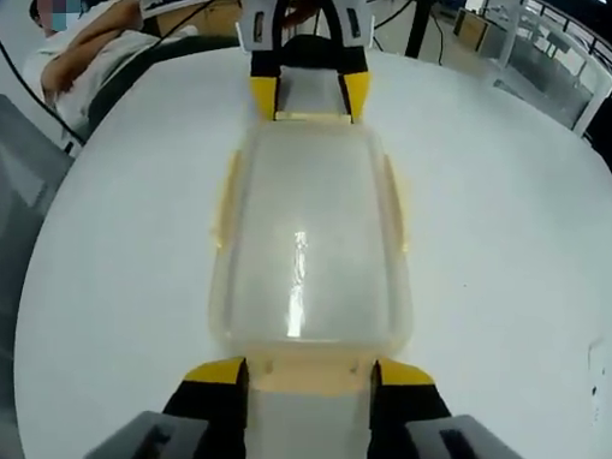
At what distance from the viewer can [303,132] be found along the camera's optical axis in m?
0.201

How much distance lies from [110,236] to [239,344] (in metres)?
0.136

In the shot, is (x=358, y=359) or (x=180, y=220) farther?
(x=180, y=220)

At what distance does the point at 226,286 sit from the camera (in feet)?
0.460

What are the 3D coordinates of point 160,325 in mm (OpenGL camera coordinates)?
(-88, -57, -127)

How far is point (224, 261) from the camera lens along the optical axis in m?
0.148

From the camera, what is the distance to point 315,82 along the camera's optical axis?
0.252 m

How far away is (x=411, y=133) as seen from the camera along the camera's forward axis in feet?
0.688

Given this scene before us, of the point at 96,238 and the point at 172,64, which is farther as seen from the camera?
the point at 172,64

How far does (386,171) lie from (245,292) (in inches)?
5.17

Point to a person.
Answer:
(99, 51)

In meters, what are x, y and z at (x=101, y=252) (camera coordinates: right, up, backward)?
(-0.158, -0.017, -0.148)

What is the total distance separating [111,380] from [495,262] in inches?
11.02

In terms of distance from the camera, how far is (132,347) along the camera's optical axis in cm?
11.8

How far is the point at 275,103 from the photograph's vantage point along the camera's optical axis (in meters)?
0.194

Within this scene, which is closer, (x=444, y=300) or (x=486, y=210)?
(x=444, y=300)

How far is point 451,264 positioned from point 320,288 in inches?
3.55

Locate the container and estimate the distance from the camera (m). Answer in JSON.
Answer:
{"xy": [307, 230], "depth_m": 0.156}

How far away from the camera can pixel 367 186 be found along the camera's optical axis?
17.4 centimetres
